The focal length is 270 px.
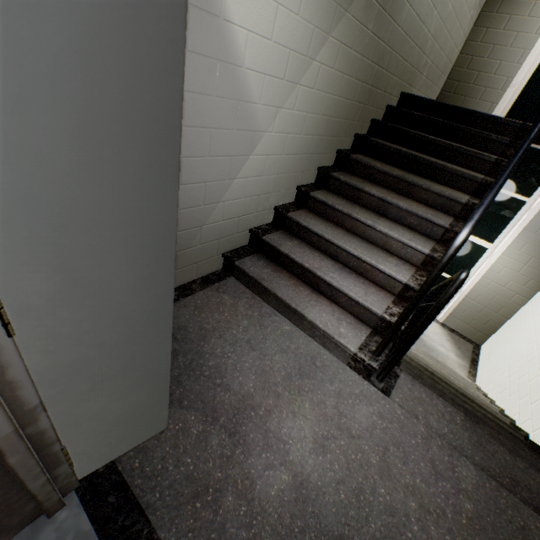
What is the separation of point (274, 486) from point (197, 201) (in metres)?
1.67

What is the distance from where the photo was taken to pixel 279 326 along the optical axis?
6.80 ft

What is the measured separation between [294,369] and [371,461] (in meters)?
0.63

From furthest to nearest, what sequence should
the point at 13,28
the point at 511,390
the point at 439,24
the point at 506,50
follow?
1. the point at 506,50
2. the point at 511,390
3. the point at 439,24
4. the point at 13,28

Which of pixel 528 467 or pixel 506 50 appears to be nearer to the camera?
pixel 528 467

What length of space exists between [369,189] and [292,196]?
75 cm

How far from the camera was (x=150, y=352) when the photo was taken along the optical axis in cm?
93

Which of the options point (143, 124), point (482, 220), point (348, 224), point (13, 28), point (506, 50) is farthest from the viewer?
point (482, 220)

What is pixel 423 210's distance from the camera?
2434 mm

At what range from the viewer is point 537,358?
3379 mm

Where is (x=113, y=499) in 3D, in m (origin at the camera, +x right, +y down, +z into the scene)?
(-0.63, 0.93, 1.09)

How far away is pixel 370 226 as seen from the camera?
2.38 m

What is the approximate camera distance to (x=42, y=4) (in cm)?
37

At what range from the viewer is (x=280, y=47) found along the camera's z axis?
1.69 meters

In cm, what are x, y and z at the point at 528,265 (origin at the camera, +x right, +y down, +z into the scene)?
(436, -8, 455)

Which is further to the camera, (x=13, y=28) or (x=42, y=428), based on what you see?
(x=42, y=428)

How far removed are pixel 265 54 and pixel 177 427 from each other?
2.16 meters

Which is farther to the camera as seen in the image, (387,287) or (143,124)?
(387,287)

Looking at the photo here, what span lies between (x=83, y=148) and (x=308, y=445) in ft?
5.20

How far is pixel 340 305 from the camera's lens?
2.16 m

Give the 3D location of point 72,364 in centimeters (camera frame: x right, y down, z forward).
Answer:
(-55, 26, 75)

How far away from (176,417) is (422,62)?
4612 mm

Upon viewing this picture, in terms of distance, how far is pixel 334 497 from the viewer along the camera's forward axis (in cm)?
127
